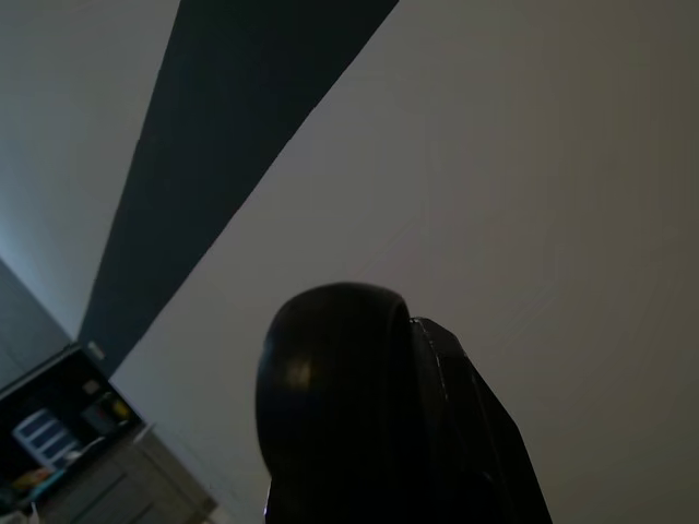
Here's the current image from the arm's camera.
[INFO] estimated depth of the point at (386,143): 36.0 centimetres
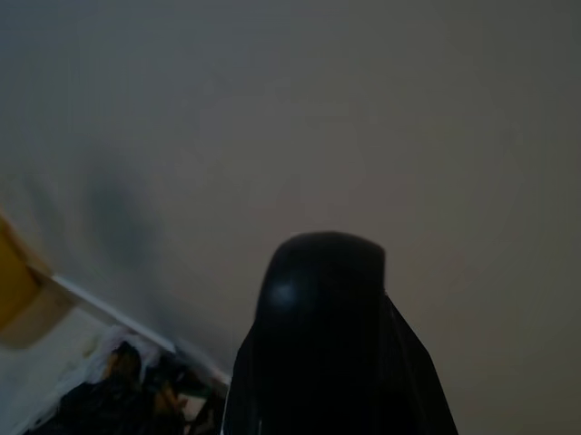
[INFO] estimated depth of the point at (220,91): 28.9 centimetres
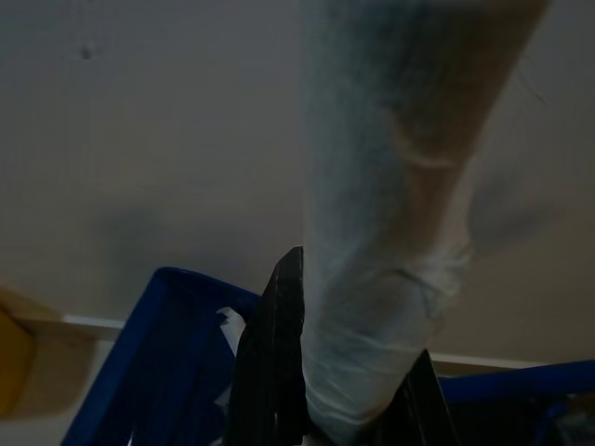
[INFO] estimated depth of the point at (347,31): 4.1 centimetres
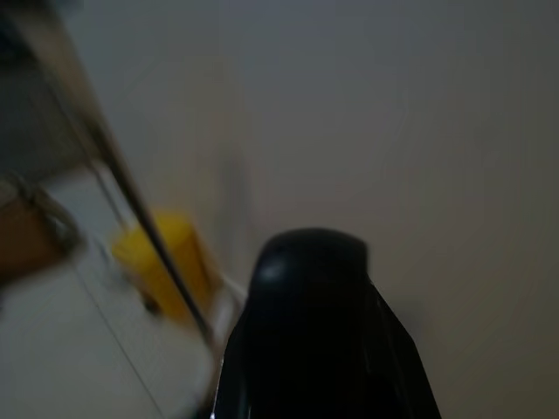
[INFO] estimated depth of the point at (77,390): 83.6 centimetres
